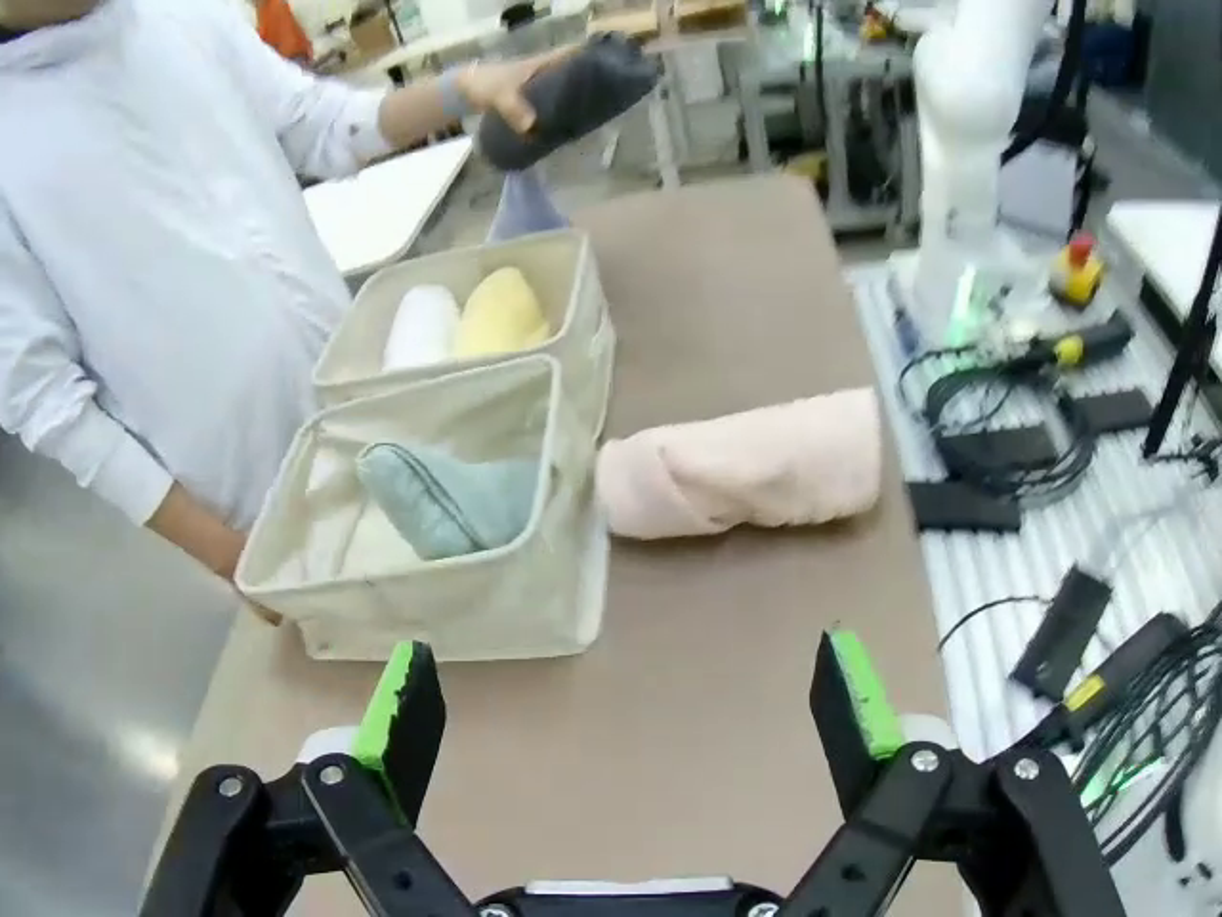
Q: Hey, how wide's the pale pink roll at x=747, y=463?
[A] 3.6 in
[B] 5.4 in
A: [A]
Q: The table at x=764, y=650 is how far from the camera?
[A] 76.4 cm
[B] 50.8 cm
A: [B]
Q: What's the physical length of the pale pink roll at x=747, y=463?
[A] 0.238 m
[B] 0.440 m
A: [A]
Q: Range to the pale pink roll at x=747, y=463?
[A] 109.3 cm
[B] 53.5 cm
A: [B]
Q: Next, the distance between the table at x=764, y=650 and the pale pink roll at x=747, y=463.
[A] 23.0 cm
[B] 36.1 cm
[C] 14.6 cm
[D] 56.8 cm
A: [C]
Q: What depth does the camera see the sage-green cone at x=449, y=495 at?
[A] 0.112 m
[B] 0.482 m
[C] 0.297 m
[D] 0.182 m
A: [B]
